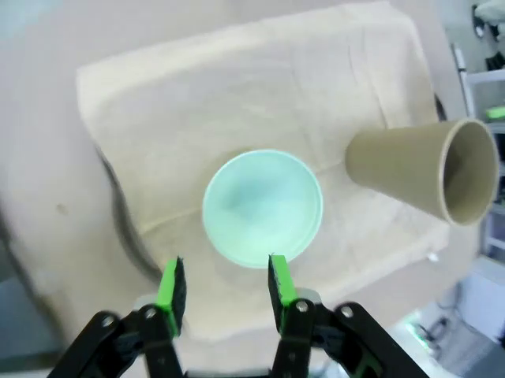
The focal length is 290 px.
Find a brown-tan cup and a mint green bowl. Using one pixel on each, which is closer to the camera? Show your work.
Brown-tan cup: at (418, 178), depth ≈ 19.0 cm
Mint green bowl: at (262, 208), depth ≈ 27.9 cm
Comparison: 19.0 < 27.9
Answer: brown-tan cup
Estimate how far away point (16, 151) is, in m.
0.257
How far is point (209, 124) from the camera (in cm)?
28.2
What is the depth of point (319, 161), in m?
0.315
